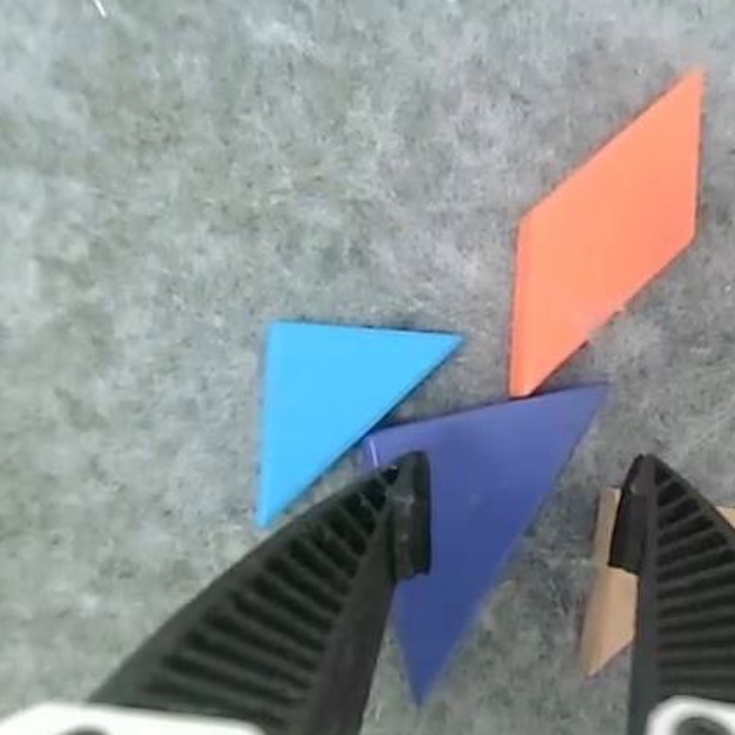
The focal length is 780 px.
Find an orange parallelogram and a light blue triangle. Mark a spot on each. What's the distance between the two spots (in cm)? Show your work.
Orange parallelogram: at (617, 219), depth ~ 15.3 cm
Light blue triangle: at (337, 378), depth ~ 13.6 cm
Gap in the image plane ~ 6.0 cm
Depth gap = 15.3 - 13.6 = 1.7 cm
Total distance = sqrt(gap in the image plane**2 + depth gap**2) = sqrt(6.0**2 + 1.7**2) = 6.2 cm
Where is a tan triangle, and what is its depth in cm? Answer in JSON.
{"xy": [611, 612], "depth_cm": 14.9}
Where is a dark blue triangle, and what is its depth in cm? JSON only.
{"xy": [498, 458], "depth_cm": 14.4}
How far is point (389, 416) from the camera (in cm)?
14.6
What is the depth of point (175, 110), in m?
0.138
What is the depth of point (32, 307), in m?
0.131
